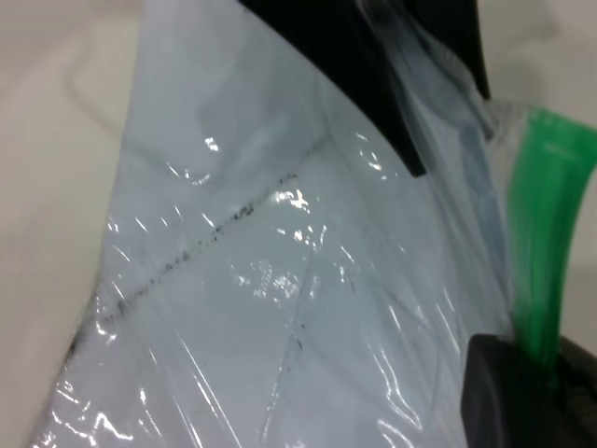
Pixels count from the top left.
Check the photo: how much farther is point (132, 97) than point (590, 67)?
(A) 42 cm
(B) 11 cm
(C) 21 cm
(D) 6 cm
(D)
